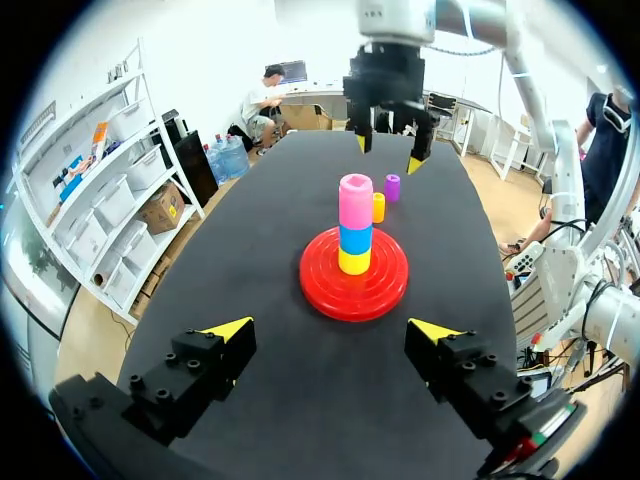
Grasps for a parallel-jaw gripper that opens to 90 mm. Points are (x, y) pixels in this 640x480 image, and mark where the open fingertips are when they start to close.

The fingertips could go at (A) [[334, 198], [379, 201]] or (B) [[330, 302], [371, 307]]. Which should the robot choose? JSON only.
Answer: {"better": "A", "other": "too_narrow"}

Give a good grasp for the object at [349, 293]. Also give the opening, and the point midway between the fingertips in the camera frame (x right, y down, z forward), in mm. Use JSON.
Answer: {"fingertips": [[330, 202], [382, 205]], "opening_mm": 58, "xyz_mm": [30, -45, 230]}

